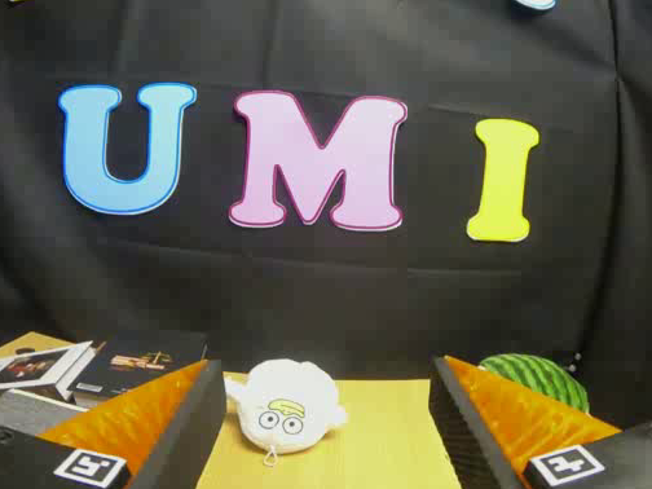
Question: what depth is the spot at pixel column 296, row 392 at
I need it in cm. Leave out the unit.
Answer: 57.8

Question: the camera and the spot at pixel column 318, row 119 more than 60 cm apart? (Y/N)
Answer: Y.

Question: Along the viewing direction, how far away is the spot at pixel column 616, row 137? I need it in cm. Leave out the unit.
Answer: 96.1

